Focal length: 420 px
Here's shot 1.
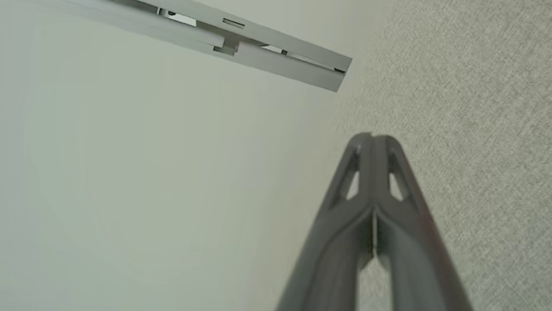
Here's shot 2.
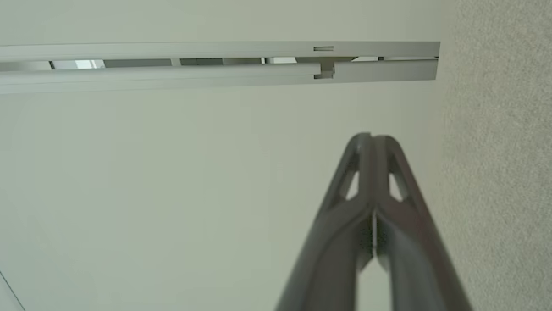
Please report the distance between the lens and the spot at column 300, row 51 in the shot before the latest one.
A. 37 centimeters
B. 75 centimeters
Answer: B. 75 centimeters
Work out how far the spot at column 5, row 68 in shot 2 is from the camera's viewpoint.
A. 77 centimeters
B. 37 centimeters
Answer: A. 77 centimeters
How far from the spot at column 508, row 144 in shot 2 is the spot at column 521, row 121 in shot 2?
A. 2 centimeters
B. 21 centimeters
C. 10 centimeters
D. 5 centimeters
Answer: A. 2 centimeters
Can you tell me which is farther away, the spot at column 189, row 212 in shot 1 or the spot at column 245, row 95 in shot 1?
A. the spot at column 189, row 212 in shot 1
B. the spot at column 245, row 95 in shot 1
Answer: A. the spot at column 189, row 212 in shot 1
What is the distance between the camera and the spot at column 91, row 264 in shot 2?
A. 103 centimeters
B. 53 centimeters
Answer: A. 103 centimeters
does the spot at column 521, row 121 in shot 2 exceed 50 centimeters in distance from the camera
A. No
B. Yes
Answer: A. No
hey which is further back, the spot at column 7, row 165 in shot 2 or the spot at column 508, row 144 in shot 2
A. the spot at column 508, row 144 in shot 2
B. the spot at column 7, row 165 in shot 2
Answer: B. the spot at column 7, row 165 in shot 2
